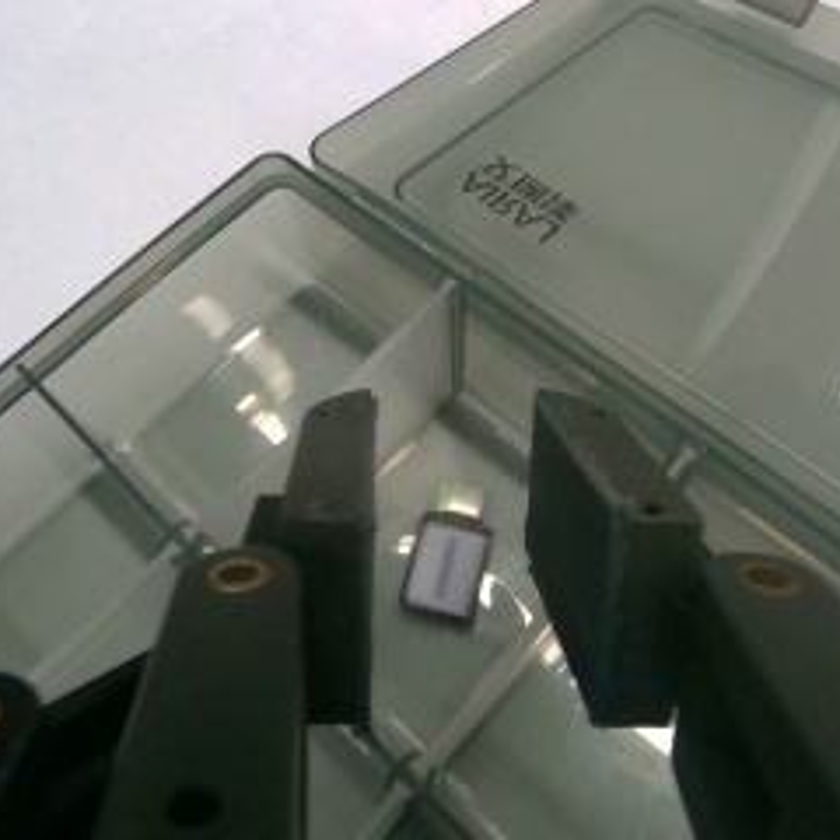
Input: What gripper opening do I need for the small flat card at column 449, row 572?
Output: 0.015 meters
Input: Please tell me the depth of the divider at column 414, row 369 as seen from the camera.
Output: 0.143 meters
